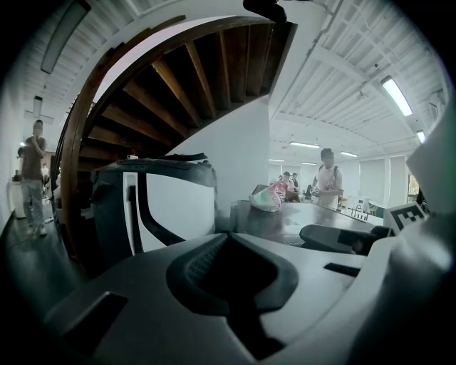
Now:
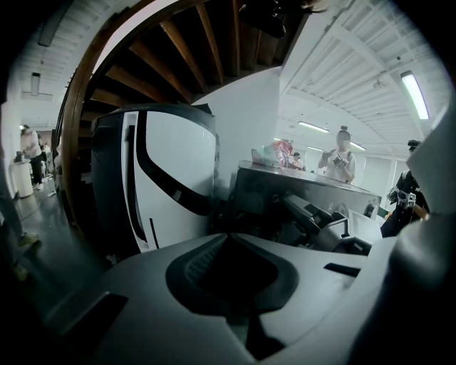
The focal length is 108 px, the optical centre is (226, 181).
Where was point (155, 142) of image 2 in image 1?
[157, 205]
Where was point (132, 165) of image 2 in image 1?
[137, 224]
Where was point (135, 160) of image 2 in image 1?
[139, 220]
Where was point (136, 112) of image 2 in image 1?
[135, 174]
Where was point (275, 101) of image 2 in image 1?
[266, 129]
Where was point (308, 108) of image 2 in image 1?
[297, 128]
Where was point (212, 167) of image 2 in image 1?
[212, 217]
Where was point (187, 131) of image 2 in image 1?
[187, 192]
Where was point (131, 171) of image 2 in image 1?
[136, 230]
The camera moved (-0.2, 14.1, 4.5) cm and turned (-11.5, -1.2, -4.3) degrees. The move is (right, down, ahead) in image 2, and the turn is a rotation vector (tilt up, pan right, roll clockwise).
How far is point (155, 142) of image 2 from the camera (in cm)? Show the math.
Match in image 1: (157, 205)
Lens distortion: too large to triangulate
Estimated depth ≈ 35.6 cm
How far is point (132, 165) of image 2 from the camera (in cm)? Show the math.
Match in image 1: (137, 224)
Lens distortion: too large to triangulate
Estimated depth ≈ 35.5 cm
